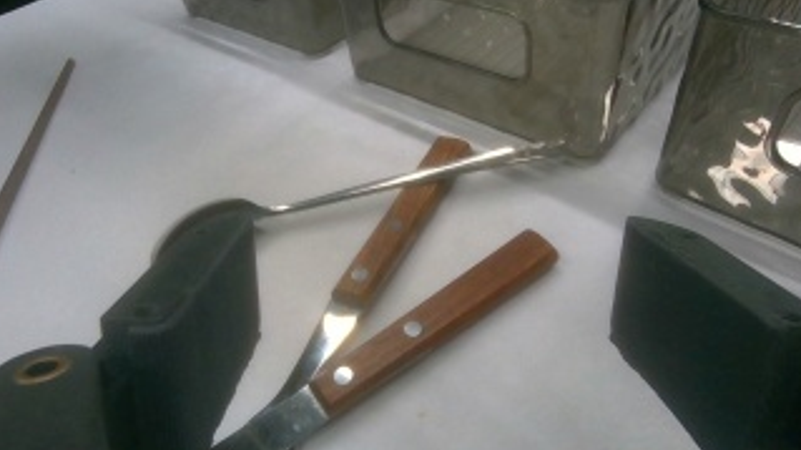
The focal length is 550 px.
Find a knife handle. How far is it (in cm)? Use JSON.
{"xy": [495, 280], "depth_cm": 18.9}
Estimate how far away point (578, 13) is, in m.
0.193
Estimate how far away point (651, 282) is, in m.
0.089
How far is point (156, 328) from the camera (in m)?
0.064
